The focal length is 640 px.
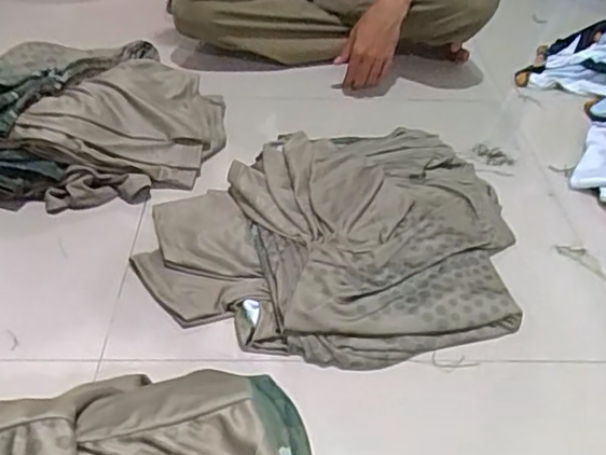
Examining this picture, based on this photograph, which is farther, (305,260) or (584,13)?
(584,13)

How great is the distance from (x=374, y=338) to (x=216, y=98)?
0.521 metres

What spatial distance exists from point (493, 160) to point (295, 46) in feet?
1.422

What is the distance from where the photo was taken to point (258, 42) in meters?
1.158

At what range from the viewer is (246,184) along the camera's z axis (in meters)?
0.866

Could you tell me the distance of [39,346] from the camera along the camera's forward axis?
0.705 metres

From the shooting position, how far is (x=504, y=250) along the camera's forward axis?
2.714 feet

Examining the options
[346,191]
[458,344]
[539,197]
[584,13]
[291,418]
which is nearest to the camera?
[291,418]

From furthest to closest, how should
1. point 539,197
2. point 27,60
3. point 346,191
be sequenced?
point 27,60 > point 539,197 > point 346,191

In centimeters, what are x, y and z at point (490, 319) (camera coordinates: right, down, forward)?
(21.2, 10.4, 72.9)

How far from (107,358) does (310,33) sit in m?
0.743

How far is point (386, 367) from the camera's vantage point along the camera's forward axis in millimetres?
693

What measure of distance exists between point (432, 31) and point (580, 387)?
0.659 metres

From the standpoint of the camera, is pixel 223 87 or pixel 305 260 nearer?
pixel 305 260

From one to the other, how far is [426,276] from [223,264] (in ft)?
0.810

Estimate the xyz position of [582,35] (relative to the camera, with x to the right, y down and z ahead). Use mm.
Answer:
(532, -366, 1223)

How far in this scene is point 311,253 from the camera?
0.754 m

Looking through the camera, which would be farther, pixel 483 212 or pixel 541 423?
pixel 483 212

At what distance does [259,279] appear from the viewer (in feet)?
2.523

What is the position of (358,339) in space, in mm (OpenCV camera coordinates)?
(60, 121, 695)

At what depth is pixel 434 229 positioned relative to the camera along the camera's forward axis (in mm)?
808

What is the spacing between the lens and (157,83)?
1009 mm

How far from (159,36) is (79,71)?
321 mm
